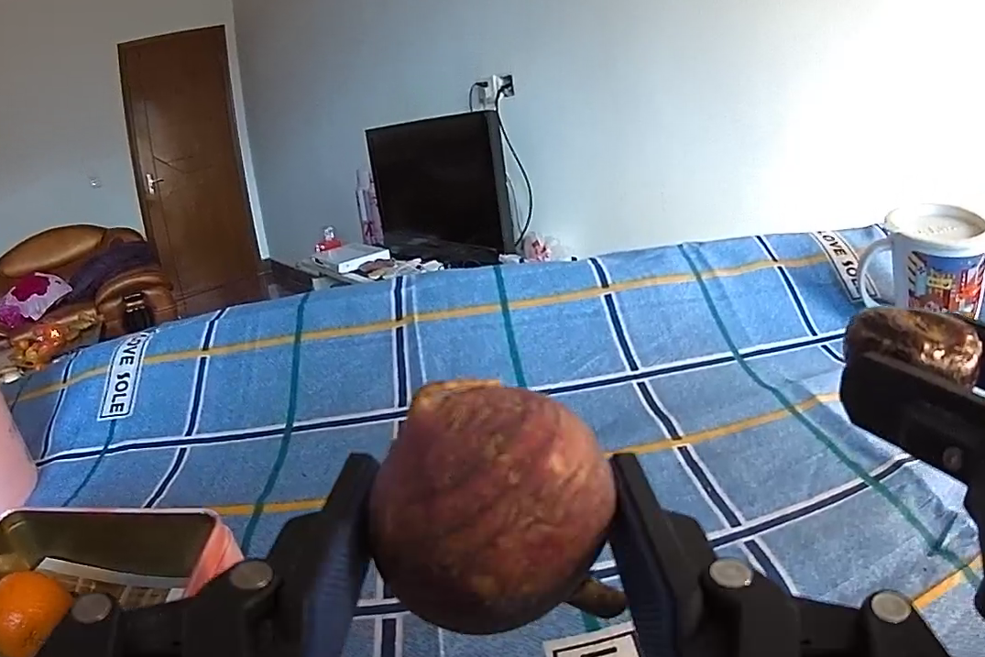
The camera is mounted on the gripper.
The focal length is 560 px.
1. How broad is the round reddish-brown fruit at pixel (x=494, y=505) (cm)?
4.4 cm
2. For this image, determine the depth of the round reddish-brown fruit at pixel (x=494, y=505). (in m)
0.085 m
